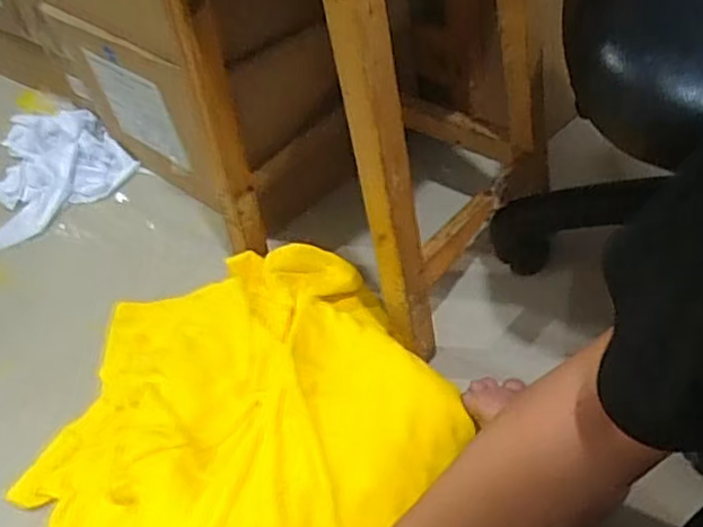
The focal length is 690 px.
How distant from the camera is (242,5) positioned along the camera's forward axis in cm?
80.4

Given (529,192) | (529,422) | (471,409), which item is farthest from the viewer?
(529,192)

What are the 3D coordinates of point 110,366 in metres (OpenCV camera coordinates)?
(-0.279, 0.120, 0.840)

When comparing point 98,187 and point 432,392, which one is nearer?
point 432,392

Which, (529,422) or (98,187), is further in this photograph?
(98,187)

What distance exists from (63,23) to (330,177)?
427 millimetres

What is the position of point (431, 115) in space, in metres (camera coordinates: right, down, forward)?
(0.109, -0.200, 0.921)

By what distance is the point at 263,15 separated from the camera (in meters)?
0.81

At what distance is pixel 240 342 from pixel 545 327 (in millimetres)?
349

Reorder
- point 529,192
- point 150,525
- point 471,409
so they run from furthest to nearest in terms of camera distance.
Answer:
point 529,192, point 471,409, point 150,525

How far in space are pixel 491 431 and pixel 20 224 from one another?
894 mm

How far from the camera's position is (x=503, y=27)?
0.72 meters

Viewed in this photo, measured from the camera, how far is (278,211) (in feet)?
3.25

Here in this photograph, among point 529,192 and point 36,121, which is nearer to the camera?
point 529,192

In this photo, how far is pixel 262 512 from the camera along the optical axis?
599 millimetres

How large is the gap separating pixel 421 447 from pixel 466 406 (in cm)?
6.7

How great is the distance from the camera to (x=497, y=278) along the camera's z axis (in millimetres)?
867

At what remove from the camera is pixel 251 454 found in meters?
0.64

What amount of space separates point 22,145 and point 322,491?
0.88 meters

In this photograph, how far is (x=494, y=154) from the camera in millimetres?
877

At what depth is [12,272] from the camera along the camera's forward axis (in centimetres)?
108.2

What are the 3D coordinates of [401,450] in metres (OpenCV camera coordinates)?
(0.048, 0.177, 0.646)

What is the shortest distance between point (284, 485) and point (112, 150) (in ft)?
2.44
